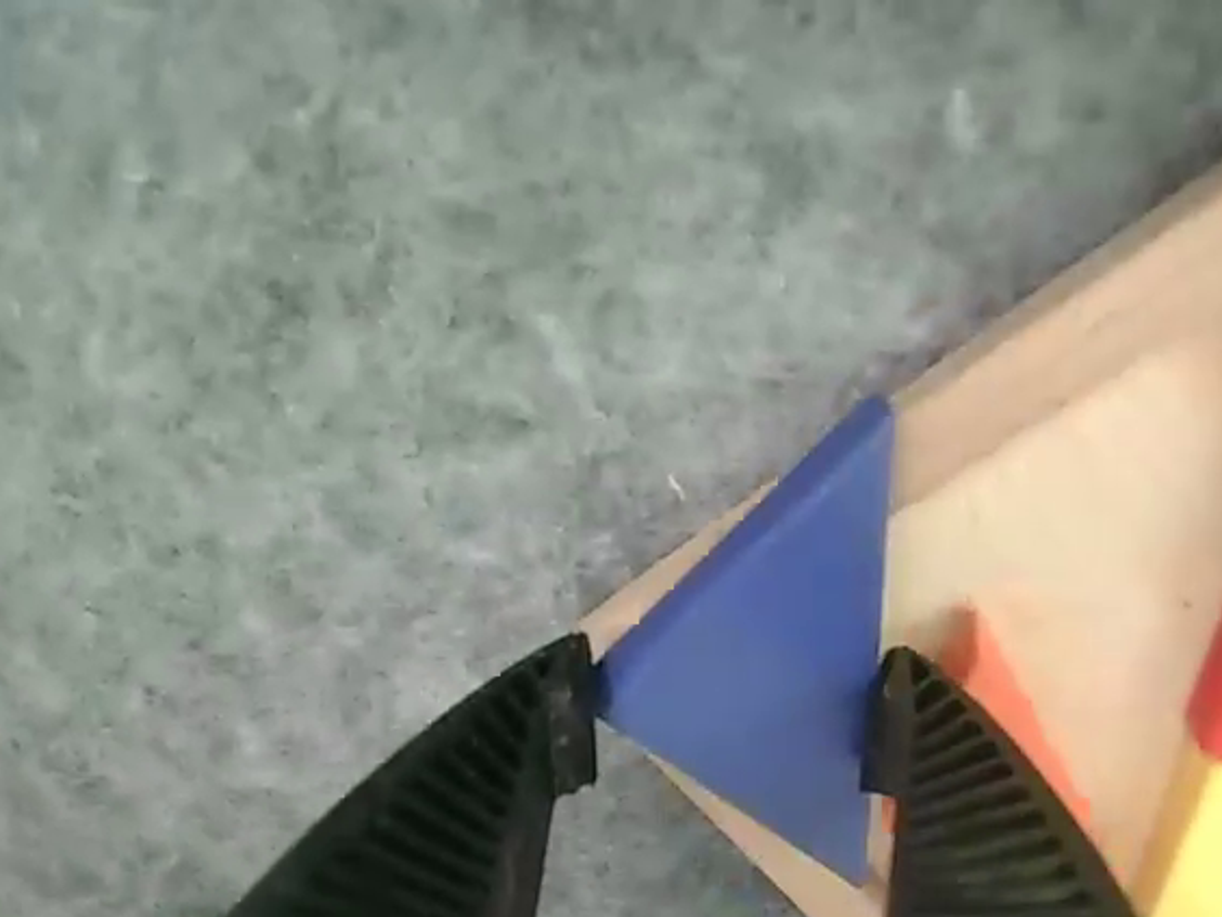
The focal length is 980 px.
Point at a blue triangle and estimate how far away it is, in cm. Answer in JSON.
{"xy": [739, 681], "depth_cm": 11.9}
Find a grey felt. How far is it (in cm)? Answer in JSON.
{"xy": [401, 313], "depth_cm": 13.1}
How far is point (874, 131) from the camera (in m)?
0.112
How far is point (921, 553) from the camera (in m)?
0.133
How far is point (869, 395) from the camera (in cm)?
12.7
